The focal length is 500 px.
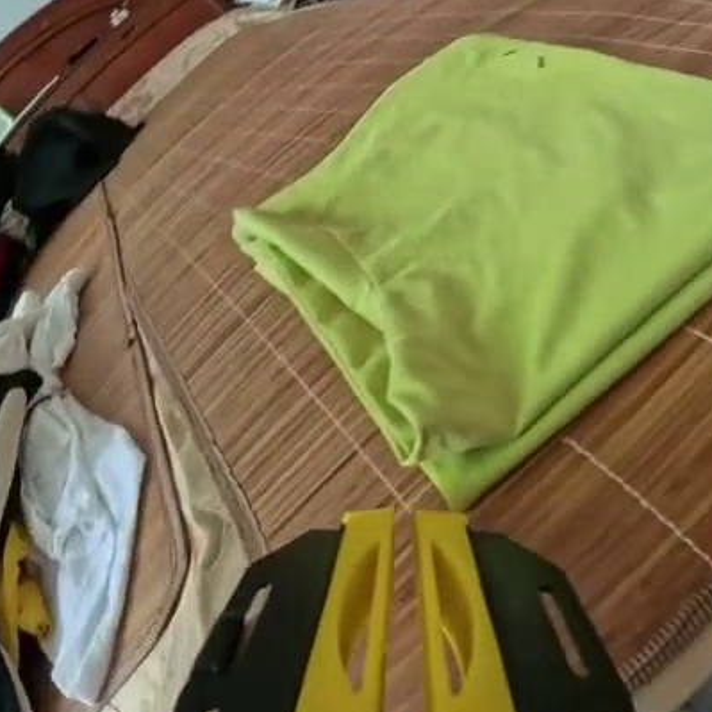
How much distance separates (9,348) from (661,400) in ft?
2.462

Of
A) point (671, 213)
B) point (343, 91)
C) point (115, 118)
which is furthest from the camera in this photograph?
point (115, 118)

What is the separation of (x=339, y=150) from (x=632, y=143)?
11.01 inches

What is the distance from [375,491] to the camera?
23.4 cm

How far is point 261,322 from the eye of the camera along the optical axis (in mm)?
409

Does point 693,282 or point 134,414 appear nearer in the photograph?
point 693,282

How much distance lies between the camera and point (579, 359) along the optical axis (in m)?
0.195

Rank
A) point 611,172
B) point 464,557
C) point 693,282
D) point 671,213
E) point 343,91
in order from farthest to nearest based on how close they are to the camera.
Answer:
point 343,91
point 611,172
point 671,213
point 693,282
point 464,557

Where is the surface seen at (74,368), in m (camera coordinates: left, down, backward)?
(0.369, -0.005, -0.623)

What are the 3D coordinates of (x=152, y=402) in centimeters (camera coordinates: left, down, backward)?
(18.2, 3.3, -43.8)

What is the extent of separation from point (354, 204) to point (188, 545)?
0.945ft

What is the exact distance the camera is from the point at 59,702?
0.960 feet

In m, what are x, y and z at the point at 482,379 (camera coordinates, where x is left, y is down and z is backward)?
(-0.055, 0.009, -0.219)

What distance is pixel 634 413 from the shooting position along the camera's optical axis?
17.7cm

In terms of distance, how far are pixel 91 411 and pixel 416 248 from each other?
0.390 meters

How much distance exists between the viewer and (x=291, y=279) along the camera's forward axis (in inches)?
14.34

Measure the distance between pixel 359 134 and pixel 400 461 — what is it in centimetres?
36.4

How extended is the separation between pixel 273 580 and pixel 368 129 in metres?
0.470

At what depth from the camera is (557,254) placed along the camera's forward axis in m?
0.249

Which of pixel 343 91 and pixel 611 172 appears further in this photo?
pixel 343 91

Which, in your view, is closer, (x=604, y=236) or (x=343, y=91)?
(x=604, y=236)

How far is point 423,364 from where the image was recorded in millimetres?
223

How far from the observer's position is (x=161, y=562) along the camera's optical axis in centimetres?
30.3
